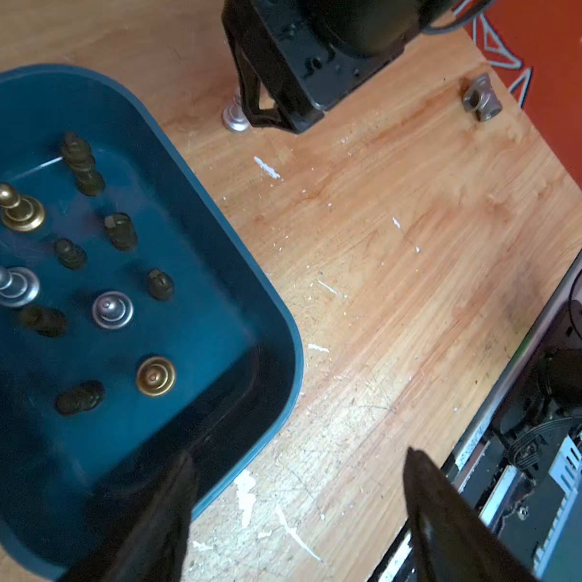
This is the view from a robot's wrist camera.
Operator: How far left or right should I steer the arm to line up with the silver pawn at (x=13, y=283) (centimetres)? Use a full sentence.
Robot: I need to move sideways to line up with the silver pawn at (x=13, y=283), and the move is 17.1 cm left.
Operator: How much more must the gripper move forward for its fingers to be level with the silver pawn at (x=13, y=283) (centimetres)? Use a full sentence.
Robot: For the fingertips to be even with the silver pawn at (x=13, y=283), the arm must advance 11.4 cm.
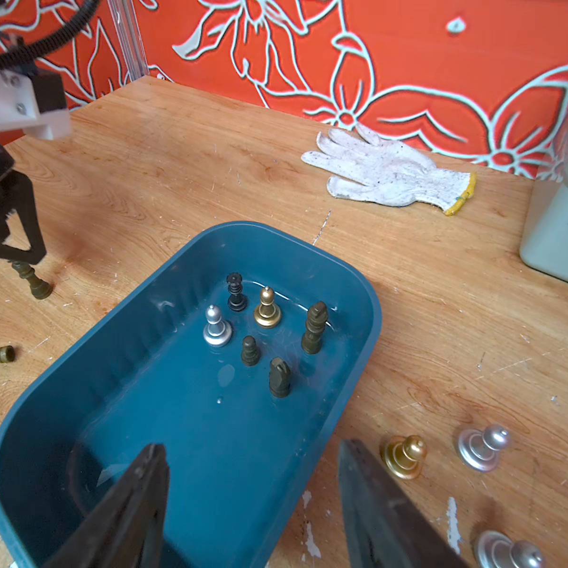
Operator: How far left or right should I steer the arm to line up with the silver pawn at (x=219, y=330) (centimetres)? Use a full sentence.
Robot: I need to move sideways to line up with the silver pawn at (x=219, y=330), and the move is 3.0 cm left.
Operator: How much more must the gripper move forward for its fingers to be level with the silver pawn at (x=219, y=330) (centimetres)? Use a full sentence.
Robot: For the fingertips to be even with the silver pawn at (x=219, y=330), the arm must advance 16.6 cm.
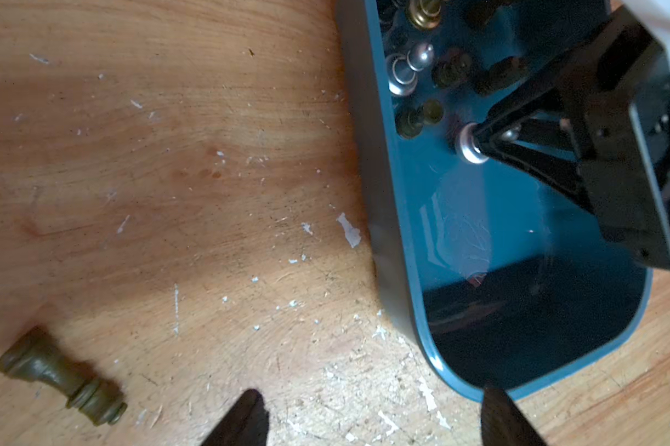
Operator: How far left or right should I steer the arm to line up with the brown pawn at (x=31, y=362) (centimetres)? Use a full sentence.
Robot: I need to move sideways to line up with the brown pawn at (x=31, y=362), and the move is 12.8 cm left.
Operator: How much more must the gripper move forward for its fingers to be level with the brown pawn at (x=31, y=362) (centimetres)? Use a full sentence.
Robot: For the fingertips to be even with the brown pawn at (x=31, y=362), the arm must advance 3.6 cm.
